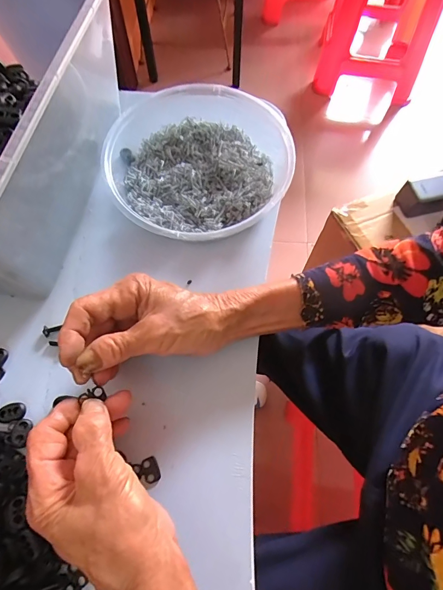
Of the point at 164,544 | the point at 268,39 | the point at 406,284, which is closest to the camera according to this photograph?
the point at 164,544

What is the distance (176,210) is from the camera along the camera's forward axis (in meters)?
0.363

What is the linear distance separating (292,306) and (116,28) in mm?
1528

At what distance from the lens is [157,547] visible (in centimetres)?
19.3

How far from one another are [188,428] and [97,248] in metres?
0.195

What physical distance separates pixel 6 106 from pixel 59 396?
9.67 inches

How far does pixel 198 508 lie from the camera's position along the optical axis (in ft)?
0.879

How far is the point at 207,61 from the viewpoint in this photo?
1.468 m

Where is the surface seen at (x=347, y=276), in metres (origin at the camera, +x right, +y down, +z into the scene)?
(0.105, -0.015, 0.298)

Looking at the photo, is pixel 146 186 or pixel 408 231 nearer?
pixel 146 186

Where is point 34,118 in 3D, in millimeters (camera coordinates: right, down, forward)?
(-123, -116, 234)

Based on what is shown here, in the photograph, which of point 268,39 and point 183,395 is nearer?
point 183,395

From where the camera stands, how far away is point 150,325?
253mm

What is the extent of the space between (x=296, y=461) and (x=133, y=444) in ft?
2.505

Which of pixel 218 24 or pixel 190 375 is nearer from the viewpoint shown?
pixel 190 375

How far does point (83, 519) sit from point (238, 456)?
5.03 inches

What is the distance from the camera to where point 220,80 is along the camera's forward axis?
5.005 feet

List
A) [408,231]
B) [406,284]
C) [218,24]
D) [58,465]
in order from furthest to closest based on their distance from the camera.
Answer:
[218,24] → [408,231] → [406,284] → [58,465]

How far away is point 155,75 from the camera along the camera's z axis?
4.923ft

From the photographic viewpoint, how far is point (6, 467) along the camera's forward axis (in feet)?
0.894

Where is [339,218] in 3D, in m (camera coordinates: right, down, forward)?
(0.223, -0.144, 0.669)

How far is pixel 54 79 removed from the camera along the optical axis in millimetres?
245

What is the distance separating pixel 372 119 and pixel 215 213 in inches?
61.64
